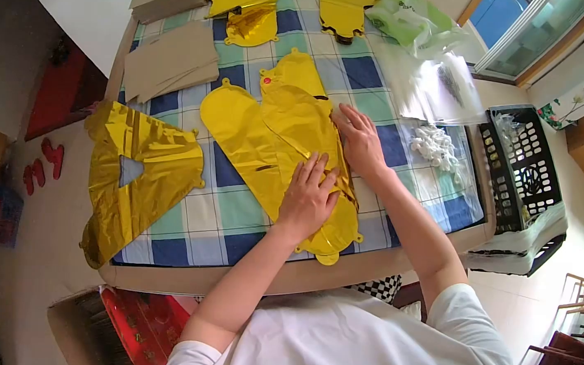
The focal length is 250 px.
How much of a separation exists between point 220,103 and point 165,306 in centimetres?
59.4

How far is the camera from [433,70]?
21.02 inches

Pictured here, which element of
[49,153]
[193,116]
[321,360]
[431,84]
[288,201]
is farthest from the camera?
[49,153]

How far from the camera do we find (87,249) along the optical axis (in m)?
0.399

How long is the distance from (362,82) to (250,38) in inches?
10.93

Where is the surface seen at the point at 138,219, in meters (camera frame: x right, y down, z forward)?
(-0.297, 0.074, 0.424)

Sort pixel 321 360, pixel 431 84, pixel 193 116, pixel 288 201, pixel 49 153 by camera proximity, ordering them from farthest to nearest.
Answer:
pixel 49 153
pixel 431 84
pixel 193 116
pixel 288 201
pixel 321 360

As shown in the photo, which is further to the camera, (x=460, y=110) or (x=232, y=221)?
(x=460, y=110)

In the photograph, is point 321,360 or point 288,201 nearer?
point 321,360

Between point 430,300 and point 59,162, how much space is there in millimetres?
2103

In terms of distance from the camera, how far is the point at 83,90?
81.9cm

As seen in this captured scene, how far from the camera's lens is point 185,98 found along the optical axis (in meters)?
0.476

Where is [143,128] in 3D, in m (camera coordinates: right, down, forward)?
(-0.311, -0.114, 0.459)

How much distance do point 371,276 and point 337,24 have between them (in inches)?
22.67

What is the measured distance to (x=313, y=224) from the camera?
0.406 m

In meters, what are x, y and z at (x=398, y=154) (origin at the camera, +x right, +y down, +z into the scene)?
(0.213, -0.056, 0.474)

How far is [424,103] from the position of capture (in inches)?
19.65

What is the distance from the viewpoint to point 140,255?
16.06 inches

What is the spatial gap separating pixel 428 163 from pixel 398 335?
352 millimetres

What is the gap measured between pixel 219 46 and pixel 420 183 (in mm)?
533

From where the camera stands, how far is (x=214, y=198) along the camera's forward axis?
0.440 m

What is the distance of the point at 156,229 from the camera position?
421 mm
